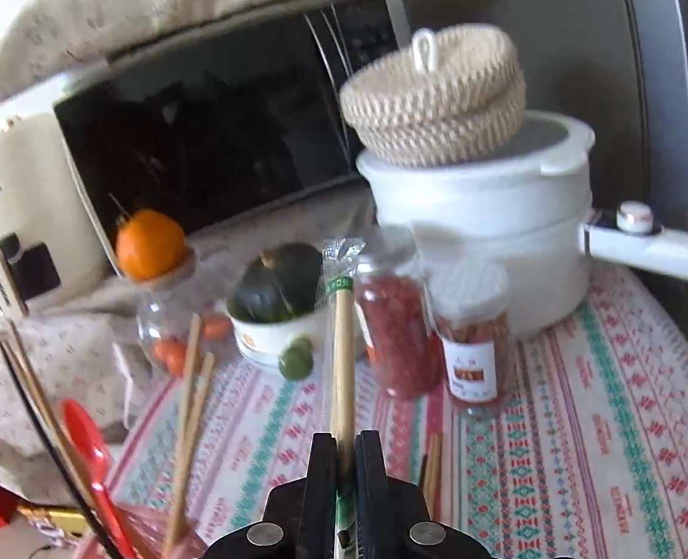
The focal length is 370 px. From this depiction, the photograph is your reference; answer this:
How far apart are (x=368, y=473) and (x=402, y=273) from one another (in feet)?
0.846

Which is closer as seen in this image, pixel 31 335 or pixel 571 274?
pixel 571 274

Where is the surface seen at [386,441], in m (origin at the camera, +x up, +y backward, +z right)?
(-0.137, -0.359, 0.036)

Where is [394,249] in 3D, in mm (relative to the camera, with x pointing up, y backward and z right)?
(22, -333, 38)

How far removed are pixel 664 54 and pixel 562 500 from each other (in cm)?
46.9

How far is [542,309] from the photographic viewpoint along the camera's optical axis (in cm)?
39.9

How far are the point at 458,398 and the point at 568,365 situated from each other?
0.119 m

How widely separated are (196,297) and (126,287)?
166 mm

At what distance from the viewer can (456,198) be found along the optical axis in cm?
35.2

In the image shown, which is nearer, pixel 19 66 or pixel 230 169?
pixel 19 66

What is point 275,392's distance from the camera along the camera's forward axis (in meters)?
0.451

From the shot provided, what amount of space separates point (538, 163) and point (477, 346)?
0.156 metres

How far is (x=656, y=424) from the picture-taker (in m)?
0.283

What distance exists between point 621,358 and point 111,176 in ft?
2.013

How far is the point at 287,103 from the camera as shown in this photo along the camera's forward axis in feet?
1.826

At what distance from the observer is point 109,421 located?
0.623m

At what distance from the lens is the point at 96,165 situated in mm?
492

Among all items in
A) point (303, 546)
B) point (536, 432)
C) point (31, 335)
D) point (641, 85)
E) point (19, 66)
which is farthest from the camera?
point (31, 335)

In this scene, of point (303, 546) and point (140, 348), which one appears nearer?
point (303, 546)

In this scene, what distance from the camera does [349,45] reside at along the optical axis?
0.538 metres

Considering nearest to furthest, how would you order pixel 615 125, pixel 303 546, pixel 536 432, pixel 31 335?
pixel 303 546 < pixel 536 432 < pixel 615 125 < pixel 31 335

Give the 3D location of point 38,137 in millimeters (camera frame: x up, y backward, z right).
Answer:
(224, -525, -452)

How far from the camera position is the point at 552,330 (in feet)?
1.386
